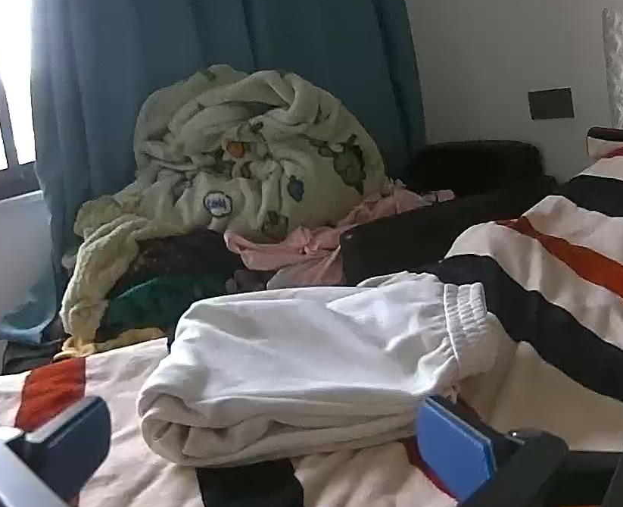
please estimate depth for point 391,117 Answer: About 1.97 m.
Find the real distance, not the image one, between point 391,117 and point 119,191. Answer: About 0.97 m.
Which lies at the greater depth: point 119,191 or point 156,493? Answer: Point 119,191.
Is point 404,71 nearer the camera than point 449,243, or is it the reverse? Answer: Point 449,243.
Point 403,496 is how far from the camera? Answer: About 0.41 m.
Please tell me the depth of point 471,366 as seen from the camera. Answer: About 0.53 m.
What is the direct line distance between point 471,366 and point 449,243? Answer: About 0.76 m.
